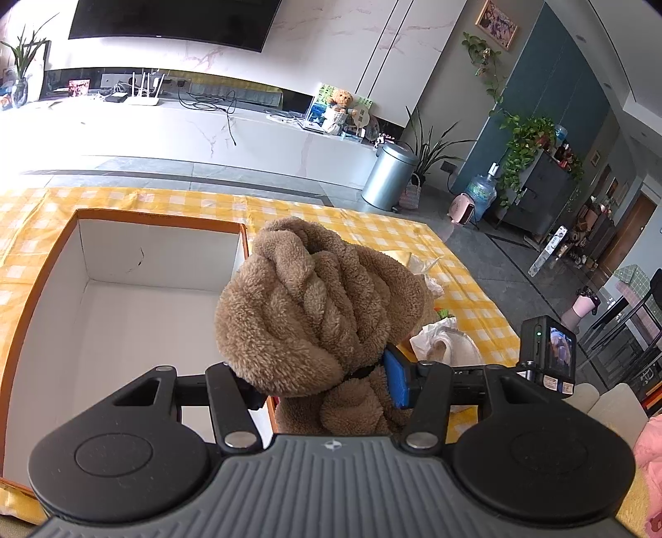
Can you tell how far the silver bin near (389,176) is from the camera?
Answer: That's 179.4 centimeters.
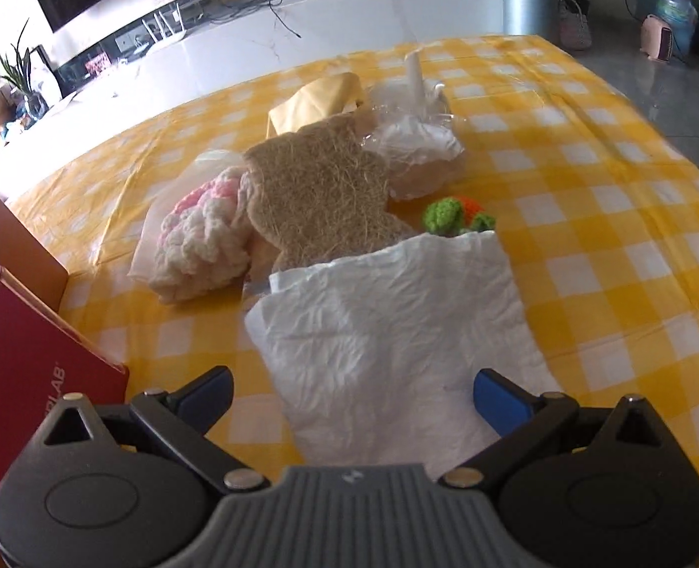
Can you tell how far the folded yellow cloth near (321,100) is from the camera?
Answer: That's 22.2 centimeters.
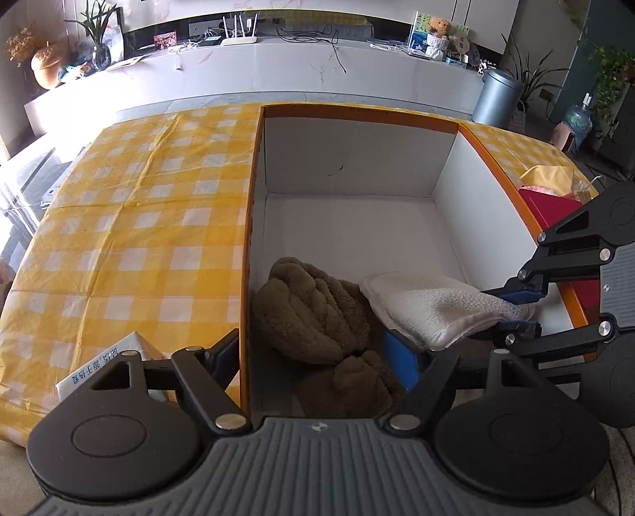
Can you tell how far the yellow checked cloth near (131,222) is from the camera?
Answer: That's 29.6 centimeters.
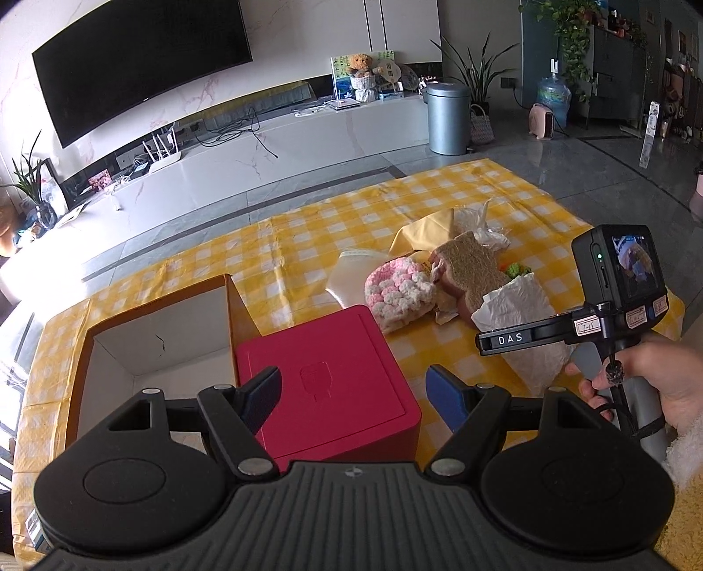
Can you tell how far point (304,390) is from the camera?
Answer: That's 22.6 centimeters.
